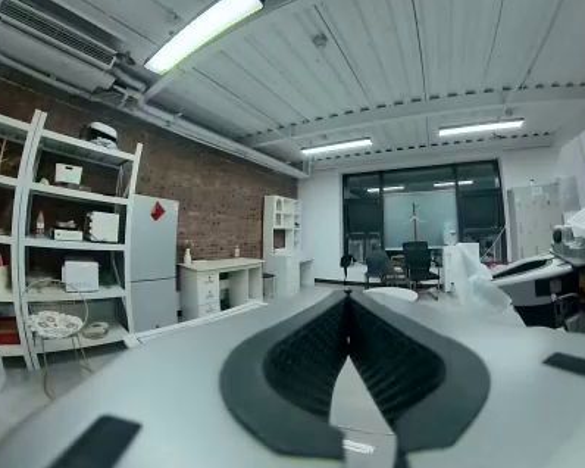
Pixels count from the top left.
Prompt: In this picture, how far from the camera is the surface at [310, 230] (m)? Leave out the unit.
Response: 5.2

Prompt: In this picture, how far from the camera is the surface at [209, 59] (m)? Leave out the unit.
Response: 1.8

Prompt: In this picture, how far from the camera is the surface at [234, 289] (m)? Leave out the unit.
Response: 3.7

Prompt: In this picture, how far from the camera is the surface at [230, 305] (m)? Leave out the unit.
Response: 3.7

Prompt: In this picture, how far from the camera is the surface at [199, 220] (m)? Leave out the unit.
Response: 3.4

